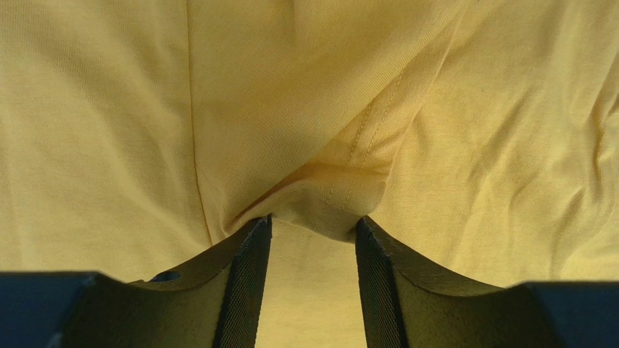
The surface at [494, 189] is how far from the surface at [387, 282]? Straight line: 11cm.
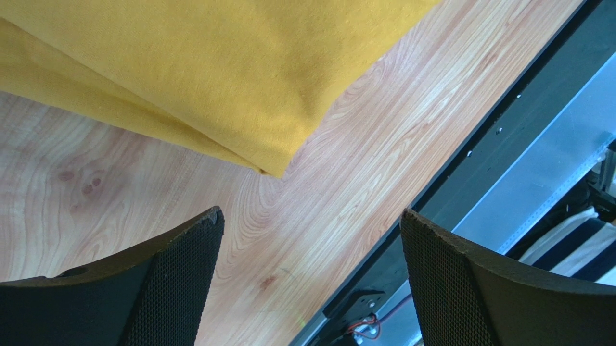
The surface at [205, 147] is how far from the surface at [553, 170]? Straight line: 60cm.
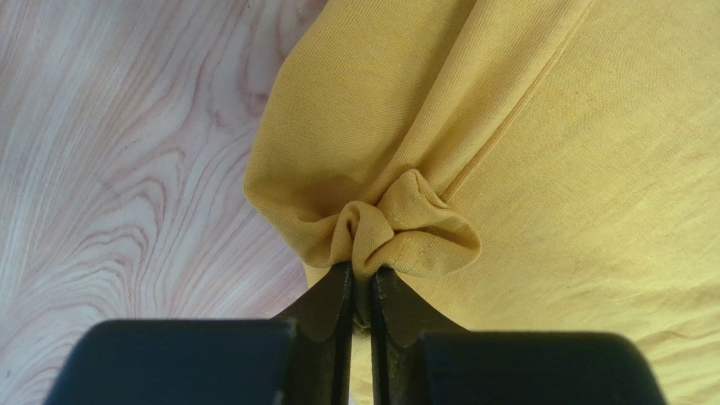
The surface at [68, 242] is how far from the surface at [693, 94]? Straight line: 24cm.
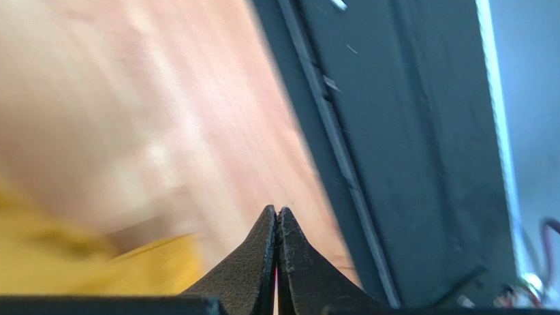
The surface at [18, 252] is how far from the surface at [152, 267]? Straight line: 6cm.
